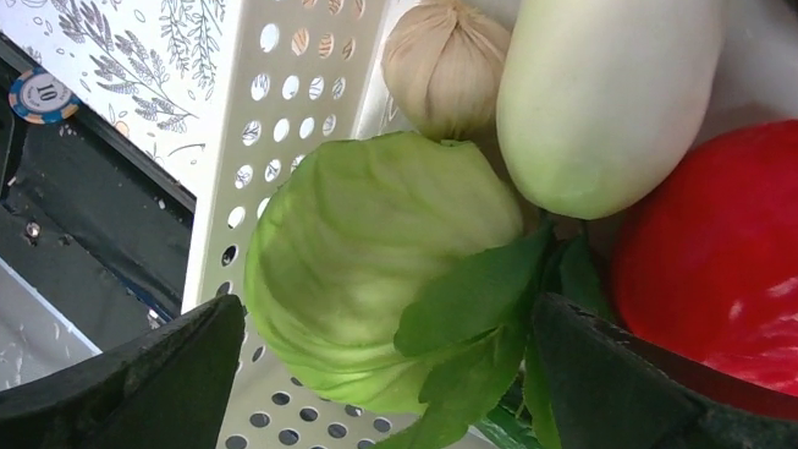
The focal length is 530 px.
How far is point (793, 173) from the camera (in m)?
0.122
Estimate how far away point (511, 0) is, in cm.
19.1
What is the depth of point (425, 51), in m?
0.168
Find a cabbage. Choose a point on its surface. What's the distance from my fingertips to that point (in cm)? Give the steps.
Where the fingertips would meet: at (387, 304), depth ≈ 14.9 cm
Cabbage: at (394, 203), depth ≈ 14.7 cm
Ahead = object depth - fingertip depth = 14.7 - 14.9 = -0.2 cm
Right of the fingertips ≈ 0.2 cm
Down from the fingertips ≈ -2.8 cm
Distance = √(ahead² + right² + down²) = √((-0.2)² + 0.2² + (-2.8)²) = 2.8 cm
